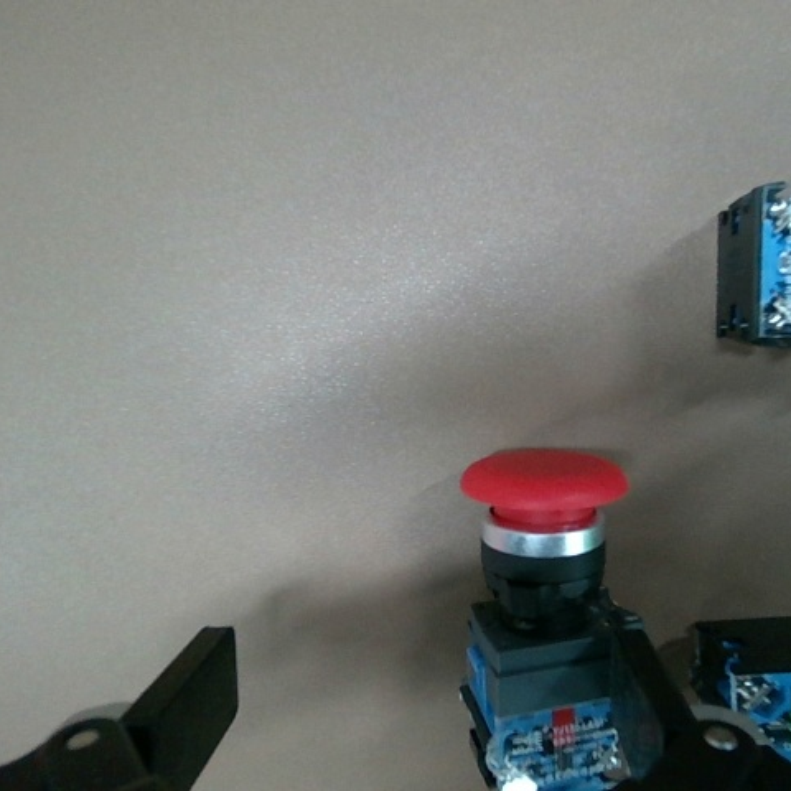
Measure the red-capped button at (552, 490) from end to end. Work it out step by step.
Physical size ≈ 3.9 cm
Endpoints: (462, 490), (627, 490)
Size in the image = 627 − 462 = 165 px
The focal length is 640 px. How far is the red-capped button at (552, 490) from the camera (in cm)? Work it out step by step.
Depth = focal length × physical size / size in the image = 640 × 3.9 / 165 = 15.1 cm
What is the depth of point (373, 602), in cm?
17.4
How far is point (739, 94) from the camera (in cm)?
15.9
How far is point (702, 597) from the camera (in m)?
0.172
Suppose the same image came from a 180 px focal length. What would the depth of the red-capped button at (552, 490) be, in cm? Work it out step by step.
Depth = focal length × physical size / size in the image = 180 × 3.9 / 165 = 4.3 cm
